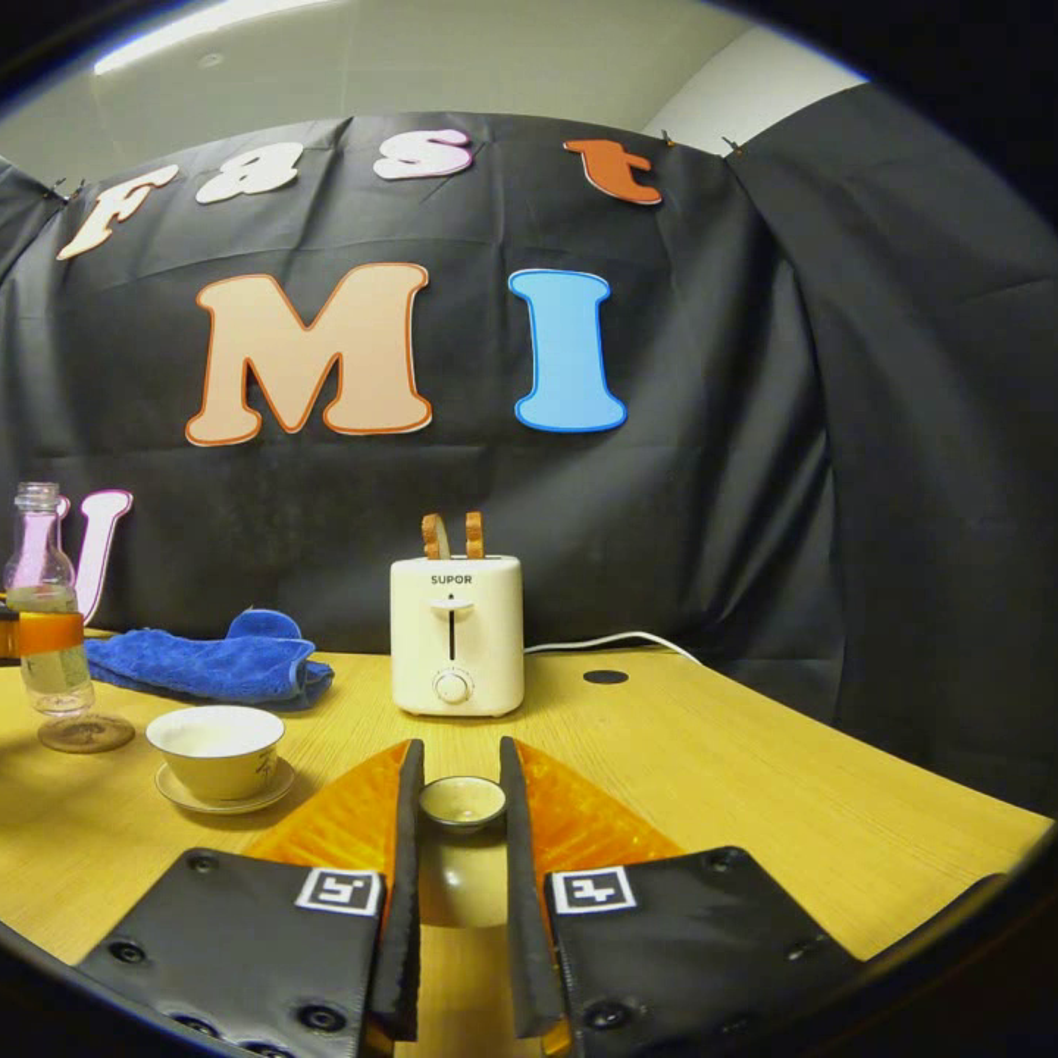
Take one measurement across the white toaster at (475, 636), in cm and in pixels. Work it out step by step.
Physical size ≈ 12.8 cm
Opposite edges: (391, 636), (522, 636)
Size in pixels = 522 − 391 = 131 px
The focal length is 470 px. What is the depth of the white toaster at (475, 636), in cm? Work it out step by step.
Distance from the camera = focal length × physical size ÷ size in pixels = 470 × 12.8 ÷ 131 = 45.9 cm
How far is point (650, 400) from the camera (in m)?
0.661
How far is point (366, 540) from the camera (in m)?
0.710
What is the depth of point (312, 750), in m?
0.350
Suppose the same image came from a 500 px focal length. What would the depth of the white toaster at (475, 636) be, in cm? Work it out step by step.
Distance from the camera = focal length × physical size ÷ size in pixels = 500 × 12.8 ÷ 131 = 48.9 cm
